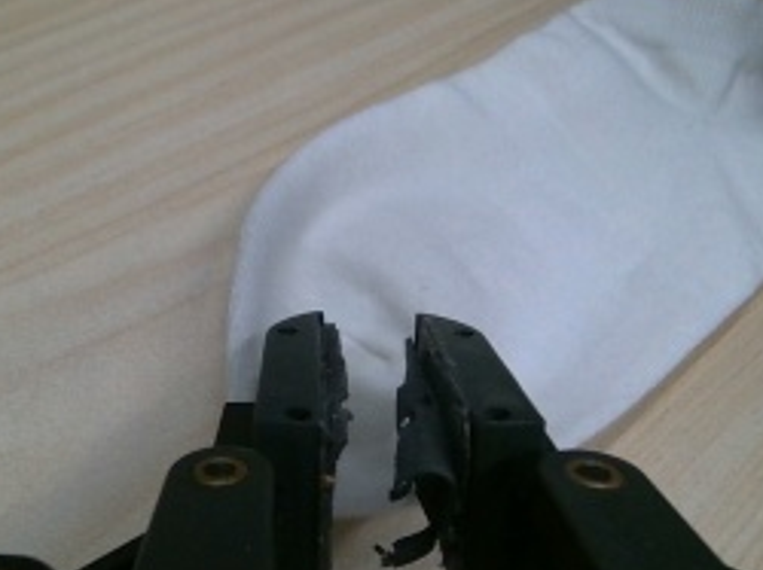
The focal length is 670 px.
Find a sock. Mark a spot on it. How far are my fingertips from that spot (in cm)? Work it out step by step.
Where the fingertips would meet: at (371, 382), depth ≈ 11.4 cm
Sock: at (553, 202), depth ≈ 14.8 cm
Ahead = object depth - fingertip depth = 14.8 - 11.4 = 3.4 cm
Right of the fingertips ≈ 4.4 cm
Down from the fingertips ≈ -3.8 cm
Total distance = sqrt(ahead^2 + right^2 + down^2) = sqrt(3.4^2 + 4.4^2 + (-3.8)^2) = 6.7 cm
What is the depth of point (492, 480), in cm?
7.1
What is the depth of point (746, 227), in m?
0.159
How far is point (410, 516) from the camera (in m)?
0.103
